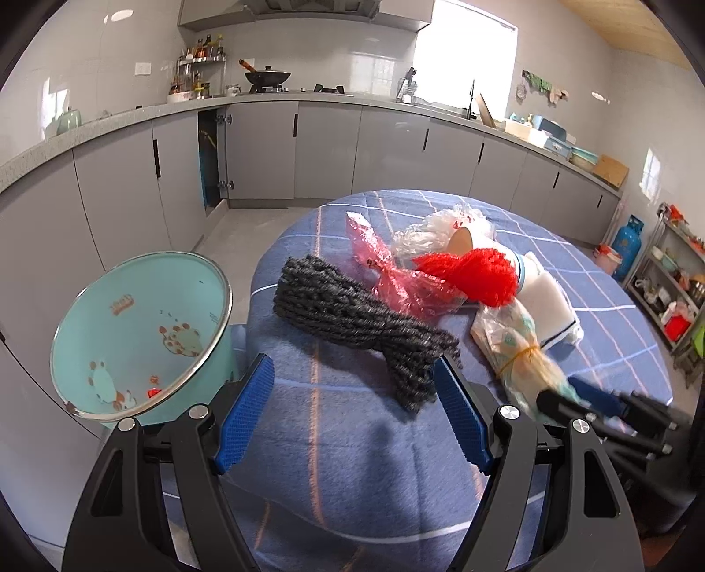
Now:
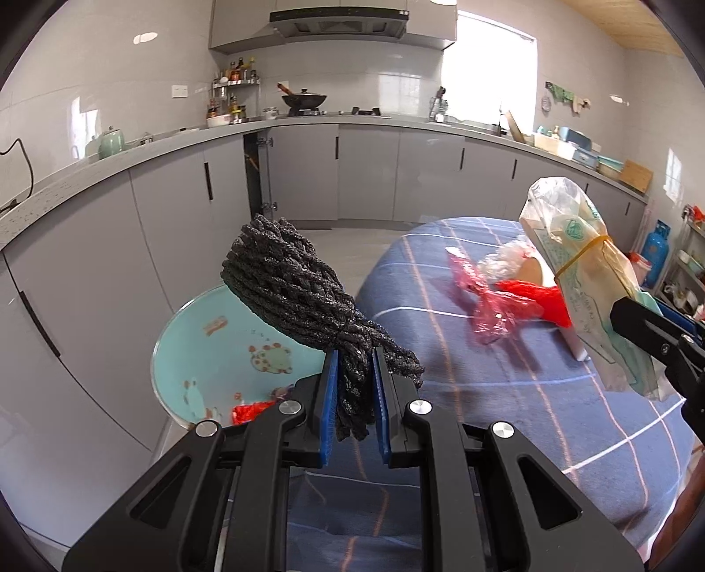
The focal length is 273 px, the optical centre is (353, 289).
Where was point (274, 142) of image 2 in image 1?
[233, 119]
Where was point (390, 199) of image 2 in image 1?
[348, 179]
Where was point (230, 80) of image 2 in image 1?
[196, 57]
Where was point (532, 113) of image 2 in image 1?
[505, 99]
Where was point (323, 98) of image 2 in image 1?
[286, 75]
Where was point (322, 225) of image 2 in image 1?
[278, 204]
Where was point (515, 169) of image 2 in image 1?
[481, 153]
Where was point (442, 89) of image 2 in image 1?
[412, 70]
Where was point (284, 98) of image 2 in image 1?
[247, 75]
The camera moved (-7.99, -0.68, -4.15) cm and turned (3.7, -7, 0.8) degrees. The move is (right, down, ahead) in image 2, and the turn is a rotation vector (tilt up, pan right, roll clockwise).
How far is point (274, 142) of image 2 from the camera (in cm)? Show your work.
Match in image 1: (233, 119)
Lens distortion: too large to triangulate
Estimated depth ≈ 148.4 cm
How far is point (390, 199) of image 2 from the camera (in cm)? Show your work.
Match in image 1: (348, 179)
Lens distortion: too large to triangulate
Estimated depth ≈ 174.5 cm
